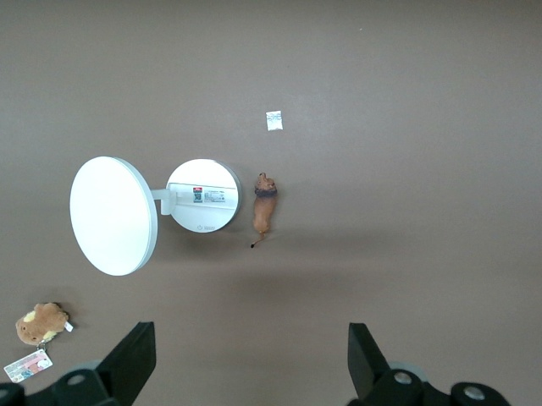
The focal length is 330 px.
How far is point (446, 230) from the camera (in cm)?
53.4
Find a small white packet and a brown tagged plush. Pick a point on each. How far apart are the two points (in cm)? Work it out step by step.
Small white packet: pixel (274, 121), depth ≈ 52.9 cm
Brown tagged plush: pixel (40, 323), depth ≈ 55.5 cm
Gap across the image ≈ 52.4 cm
Depth gap = 55.5 - 52.9 = 2.6 cm
Distance = sqrt(gap across the image^2 + depth gap^2) = sqrt(52.4^2 + 2.6^2) = 52.5 cm
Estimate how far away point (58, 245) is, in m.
0.576
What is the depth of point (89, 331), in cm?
59.1
